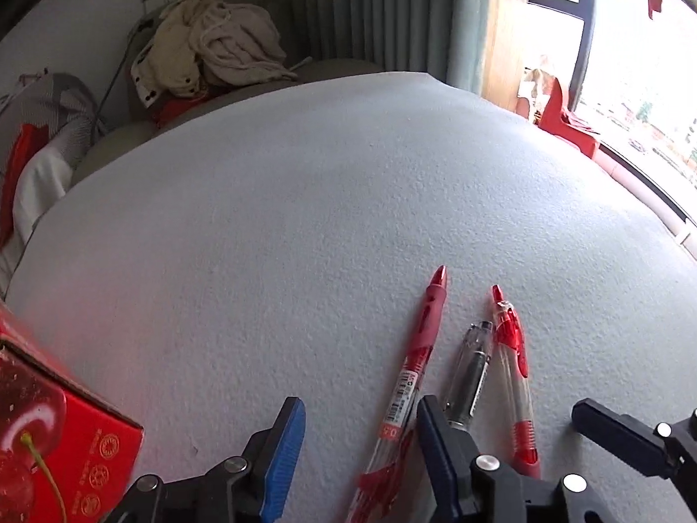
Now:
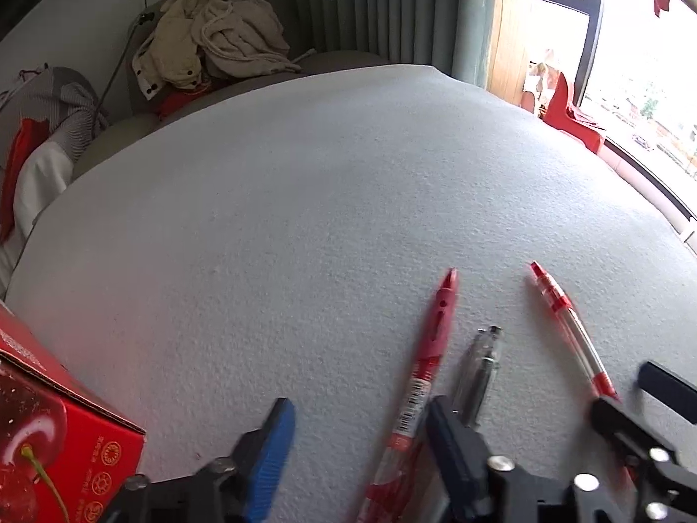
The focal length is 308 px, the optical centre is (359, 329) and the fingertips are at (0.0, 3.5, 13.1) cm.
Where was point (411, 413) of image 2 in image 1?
[400, 403]
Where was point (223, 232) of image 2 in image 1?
[222, 234]
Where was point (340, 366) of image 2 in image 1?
[334, 361]
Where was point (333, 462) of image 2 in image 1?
[328, 454]
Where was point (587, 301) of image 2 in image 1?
[578, 298]
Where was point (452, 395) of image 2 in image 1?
[444, 388]
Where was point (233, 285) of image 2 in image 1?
[231, 284]
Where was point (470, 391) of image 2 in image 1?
[462, 383]
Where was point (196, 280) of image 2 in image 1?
[194, 280]
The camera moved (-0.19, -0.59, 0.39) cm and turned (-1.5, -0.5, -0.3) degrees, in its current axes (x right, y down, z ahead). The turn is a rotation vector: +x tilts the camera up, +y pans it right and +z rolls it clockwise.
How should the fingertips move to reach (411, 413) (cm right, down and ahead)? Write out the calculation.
In image 1: (400, 403)
Lens distortion: small
Corrected for the turn = (400, 403) rotated by (1.5, 0.5, 0.3) degrees = (402, 395)
Shift in y = 395 − 413 = -18 px
Pixels from centre = 395 − 329 = 66 px
Depth = (focal length × move down − pixels from centre × move ahead) ÷ shift = (308 × (-0.59) − 66 × 0.39) ÷ (-18) = (-181.72 − 25.74) ÷ (-18) = -207.46 ÷ (-18) = 11.5 cm
Right of the camera = (x − centre x) × depth ÷ focal length = (411 − 359) × 11.5 ÷ 308 = 1.9 cm
Down from the camera = (y − centre y) × depth ÷ focal length = (413 − 329) × 11.5 ÷ 308 = 3.1 cm
Offset = (right, down, depth) − fingertips = (1.9, 3.1, 11.5) − (0.0, 3.5, 13.1) = (1.9, -0.4, -1.6) cm
Is that point where the fingertips would close? maybe
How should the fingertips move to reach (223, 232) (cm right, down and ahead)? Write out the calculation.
In image 1: (222, 234)
Lens distortion: too large to triangulate
Estimated depth ≈ 18.7 cm
Right of the camera ≈ -9.2 cm
Down from the camera ≈ -6.6 cm
Offset = (right, down, depth) − fingertips = (-9.2, -6.6, 18.7) − (0.0, 3.5, 13.1) = (-9.2, -10.1, 5.6) cm
Is that point where the fingertips would close? no
